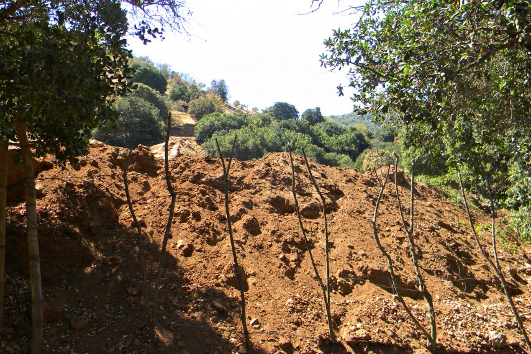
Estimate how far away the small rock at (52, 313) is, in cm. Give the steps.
Edge pixels: (51, 303), (51, 323)
True span ≈ 18.8 cm
Span in pixels = 323 − 303 = 20 px
Focal length ≈ 410 px
Distance from the camera = focal length × true span / span in pixels = 410 × 18.8 / 20 = 385.4 cm
